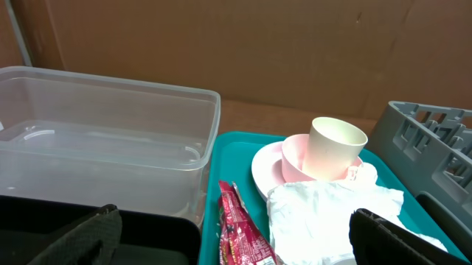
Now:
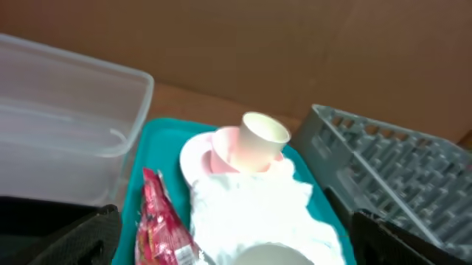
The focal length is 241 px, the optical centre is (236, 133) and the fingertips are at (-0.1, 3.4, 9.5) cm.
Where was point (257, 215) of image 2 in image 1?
[340, 226]
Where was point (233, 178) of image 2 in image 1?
[310, 187]
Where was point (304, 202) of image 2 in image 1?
[395, 211]
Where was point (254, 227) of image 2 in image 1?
[339, 240]
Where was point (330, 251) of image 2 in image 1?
out of view
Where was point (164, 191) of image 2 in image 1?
[240, 202]
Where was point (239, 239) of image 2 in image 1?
[323, 252]
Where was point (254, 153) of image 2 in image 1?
[328, 159]
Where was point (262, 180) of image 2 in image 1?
[342, 188]
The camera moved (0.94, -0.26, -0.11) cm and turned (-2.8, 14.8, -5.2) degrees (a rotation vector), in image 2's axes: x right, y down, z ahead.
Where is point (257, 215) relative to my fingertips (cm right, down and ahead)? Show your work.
In image 1: (340, 226)
Lens distortion: small
Corrected for the turn = (340, 226) rotated by (2.8, -14.8, 5.2) degrees = (264, 213)
Disparity in x = 264 - 257 = 7 px, too small to triangulate
Depth: about 27.8 cm
Right of the camera = (x - centre x) * depth / focal length = (257 - 236) * 27.8 / 241 = 2.4 cm
Down from the camera = (y - centre y) * depth / focal length = (215 - 133) * 27.8 / 241 = 9.5 cm
From the fingertips = (right, down, depth) - fingertips = (2.4, 9.5, 27.8) - (-0.1, 3.4, 9.5) = (2.5, 6.1, 18.3) cm
Between the fingers? no
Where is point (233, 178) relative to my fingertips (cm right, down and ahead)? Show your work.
In image 1: (310, 187)
Lens distortion: small
Corrected for the turn = (310, 187) rotated by (2.8, -14.8, 5.2) degrees = (241, 176)
Disparity in x = 241 - 233 = 8 px, too small to triangulate
Depth: about 27.9 cm
Right of the camera = (x - centre x) * depth / focal length = (233 - 236) * 27.9 / 241 = -0.3 cm
Down from the camera = (y - centre y) * depth / focal length = (178 - 133) * 27.9 / 241 = 5.2 cm
From the fingertips = (right, down, depth) - fingertips = (-0.3, 5.2, 27.9) - (-0.1, 3.4, 9.5) = (-0.2, 1.8, 18.4) cm
Between the fingers? no
